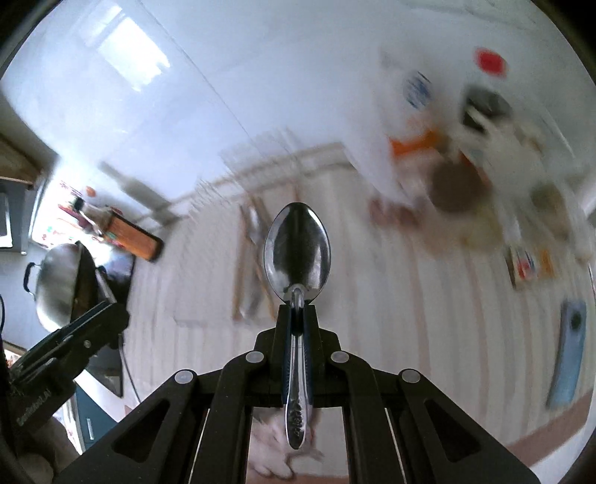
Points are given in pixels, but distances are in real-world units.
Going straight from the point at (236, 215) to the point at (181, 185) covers 0.136 m.
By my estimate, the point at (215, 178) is 0.398 m from the camera.
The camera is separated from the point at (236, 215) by 0.413 m.
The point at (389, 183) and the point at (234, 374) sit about 0.240 m from each other.
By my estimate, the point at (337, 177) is 0.360 m from the camera.
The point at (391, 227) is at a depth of 0.297 m.
